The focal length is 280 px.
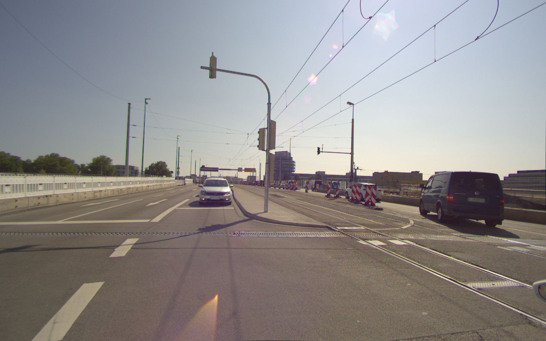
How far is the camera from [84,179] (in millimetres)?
18208

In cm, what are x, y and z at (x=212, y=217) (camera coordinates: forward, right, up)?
(1000, -223, -153)

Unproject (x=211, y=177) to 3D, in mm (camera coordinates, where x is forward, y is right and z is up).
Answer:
(16645, -3760, -282)

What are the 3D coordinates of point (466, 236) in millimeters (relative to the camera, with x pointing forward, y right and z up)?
(7350, 5027, -1617)

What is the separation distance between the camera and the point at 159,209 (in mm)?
12447

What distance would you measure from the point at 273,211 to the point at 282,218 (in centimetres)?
168

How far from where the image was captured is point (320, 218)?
31.8ft

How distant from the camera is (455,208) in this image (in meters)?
9.81

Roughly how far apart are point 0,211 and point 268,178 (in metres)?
10.6

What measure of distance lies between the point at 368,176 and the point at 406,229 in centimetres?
994

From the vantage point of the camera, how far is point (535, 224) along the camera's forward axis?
10.8 metres

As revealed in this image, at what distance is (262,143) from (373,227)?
551cm

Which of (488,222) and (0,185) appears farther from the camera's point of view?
(0,185)

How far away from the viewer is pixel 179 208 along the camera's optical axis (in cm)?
1274

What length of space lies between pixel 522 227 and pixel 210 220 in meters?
10.8

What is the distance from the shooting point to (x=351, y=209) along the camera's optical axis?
13388 millimetres

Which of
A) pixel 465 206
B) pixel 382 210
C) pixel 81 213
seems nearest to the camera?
pixel 465 206

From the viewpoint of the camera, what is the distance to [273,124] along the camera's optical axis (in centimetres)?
1180

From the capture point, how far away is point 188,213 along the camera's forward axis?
10937 millimetres

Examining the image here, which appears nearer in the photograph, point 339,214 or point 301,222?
point 301,222

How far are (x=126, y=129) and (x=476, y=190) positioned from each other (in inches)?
1352

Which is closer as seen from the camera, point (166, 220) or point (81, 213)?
point (166, 220)

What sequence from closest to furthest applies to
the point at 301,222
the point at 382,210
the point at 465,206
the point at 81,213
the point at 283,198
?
1. the point at 301,222
2. the point at 465,206
3. the point at 81,213
4. the point at 382,210
5. the point at 283,198
